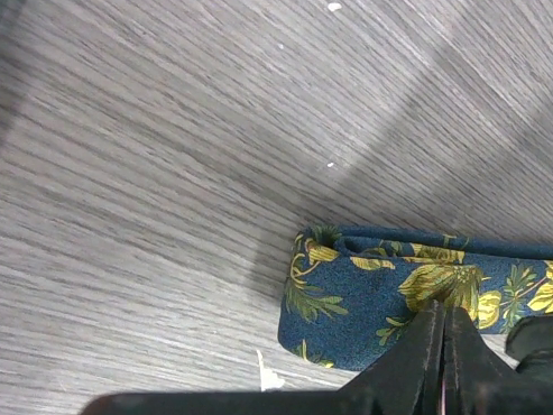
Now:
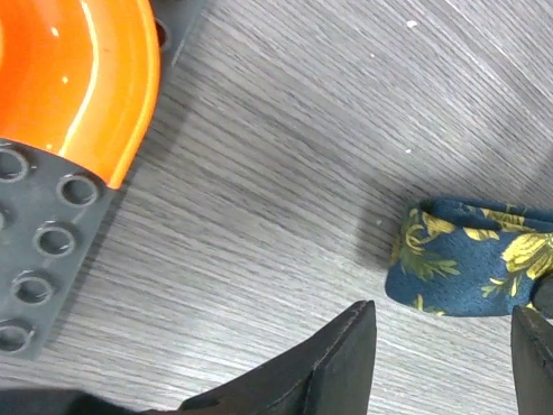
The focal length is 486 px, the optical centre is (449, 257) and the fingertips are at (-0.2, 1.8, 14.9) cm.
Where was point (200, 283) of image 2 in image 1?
[54, 328]
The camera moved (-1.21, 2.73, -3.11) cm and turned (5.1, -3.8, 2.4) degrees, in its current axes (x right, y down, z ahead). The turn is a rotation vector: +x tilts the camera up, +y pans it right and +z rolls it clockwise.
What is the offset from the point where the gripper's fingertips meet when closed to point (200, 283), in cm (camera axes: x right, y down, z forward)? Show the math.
In image 1: (54, 328)
Lens distortion: small
Without the rotation = (54, 328) rotated by (-5.1, 3.8, -2.4) degrees = (102, 384)
Parallax in y = 384 - 283 = 101 px
Pixels from centre = 384 - 257 = 127 px
Depth = (focal length * move down - pixels from centre * move ahead) / parallax = (486 * 2.73 - 127 * (-3.11)) / 101 = (1326.78 - (-394.97)) / 101 = 1721.75 / 101 = 17.0 cm
Right of the camera = (x - centre x) * depth / focal length = (200 - 449) * 17.0 / 486 = -8.7 cm
Down from the camera = (y - centre y) * depth / focal length = (283 - 257) * 17.0 / 486 = 0.9 cm
Offset = (right, down, depth) - fingertips = (-8.7, 0.9, 17.0) - (-0.2, 1.8, 14.9) = (-8.5, -0.9, 2.1) cm
Is that point where the fingertips would close? no
